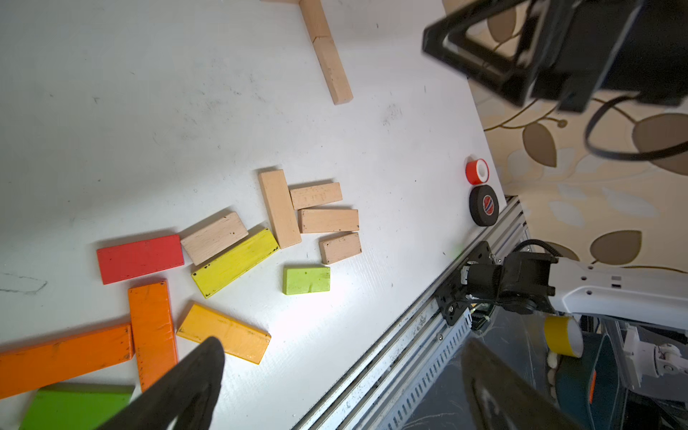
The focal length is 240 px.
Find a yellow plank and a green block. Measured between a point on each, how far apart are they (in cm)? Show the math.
Yellow plank: pixel (213, 276), depth ≈ 24.8 cm
Green block: pixel (304, 280), depth ≈ 29.8 cm
Offset across the image ≈ 8.8 cm
Depth offset = 29.8 - 24.8 = 5.0 cm
Distance = √(offset across the image² + depth offset²) = √(8.8² + 5.0²) = 10.1 cm
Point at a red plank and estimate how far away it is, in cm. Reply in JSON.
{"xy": [125, 262], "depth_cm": 21.3}
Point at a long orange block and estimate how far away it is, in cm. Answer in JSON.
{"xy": [91, 353], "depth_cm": 19.8}
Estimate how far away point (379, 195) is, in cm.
39.1
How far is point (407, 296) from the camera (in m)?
0.402
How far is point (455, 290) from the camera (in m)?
0.449
